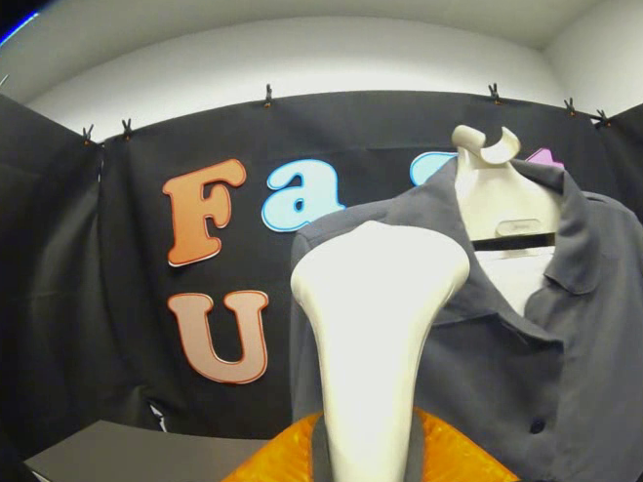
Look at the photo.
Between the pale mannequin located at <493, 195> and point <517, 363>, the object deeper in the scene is the pale mannequin located at <493, 195>.
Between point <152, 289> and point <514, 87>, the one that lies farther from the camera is point <514, 87>.
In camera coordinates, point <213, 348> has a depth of 0.899 m.
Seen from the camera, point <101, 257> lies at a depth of 0.891 m.
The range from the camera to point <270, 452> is 0.086 m.
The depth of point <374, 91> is 0.960 m.
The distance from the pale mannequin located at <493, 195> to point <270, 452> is 0.296 m.
